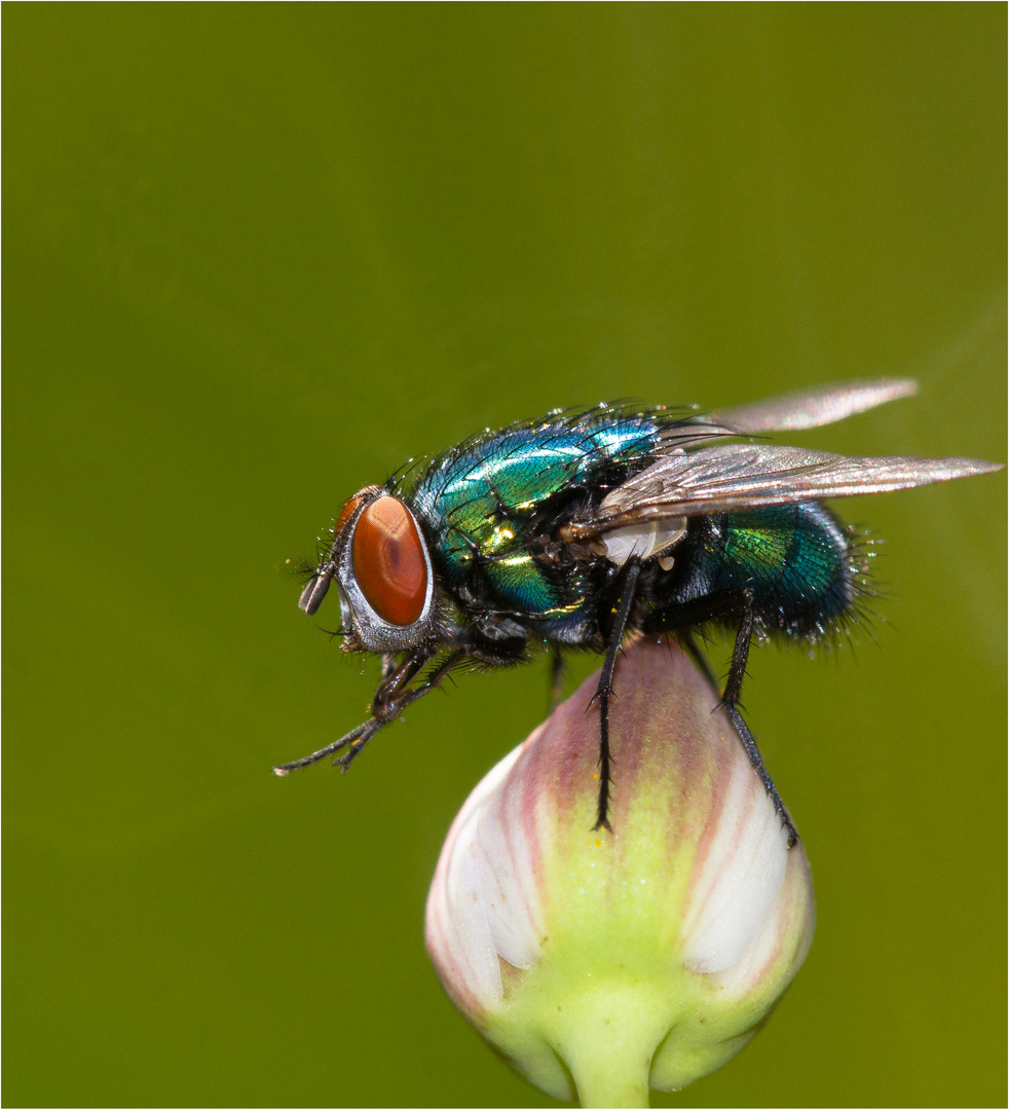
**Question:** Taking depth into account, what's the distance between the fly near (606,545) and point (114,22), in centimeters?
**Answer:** 1.7

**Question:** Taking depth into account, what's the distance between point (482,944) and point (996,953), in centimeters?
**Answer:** 1.7

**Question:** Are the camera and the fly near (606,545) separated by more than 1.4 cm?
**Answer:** yep

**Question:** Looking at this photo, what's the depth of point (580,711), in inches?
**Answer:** 0.9

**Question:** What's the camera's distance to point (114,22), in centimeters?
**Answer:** 3.4

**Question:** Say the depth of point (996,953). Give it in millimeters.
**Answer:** 35

